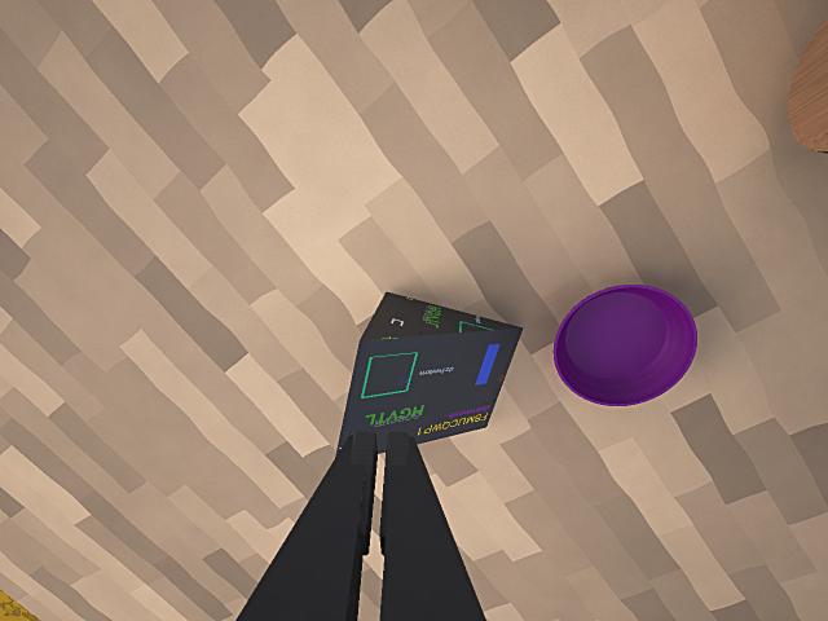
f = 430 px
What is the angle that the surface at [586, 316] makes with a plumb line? 89°
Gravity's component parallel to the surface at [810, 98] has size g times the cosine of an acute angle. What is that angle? 0°
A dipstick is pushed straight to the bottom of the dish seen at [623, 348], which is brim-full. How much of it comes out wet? 1.1 cm
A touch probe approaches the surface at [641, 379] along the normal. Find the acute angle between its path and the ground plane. 32°
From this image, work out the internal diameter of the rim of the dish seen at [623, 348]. 5.2 cm
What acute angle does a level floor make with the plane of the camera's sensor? 23°
